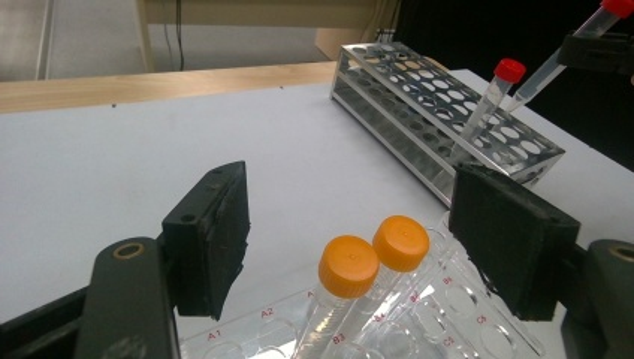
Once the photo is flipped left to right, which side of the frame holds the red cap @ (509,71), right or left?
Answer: left
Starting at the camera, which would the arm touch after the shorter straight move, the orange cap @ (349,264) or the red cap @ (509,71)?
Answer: the orange cap
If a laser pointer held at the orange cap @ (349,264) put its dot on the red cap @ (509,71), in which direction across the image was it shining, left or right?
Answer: right
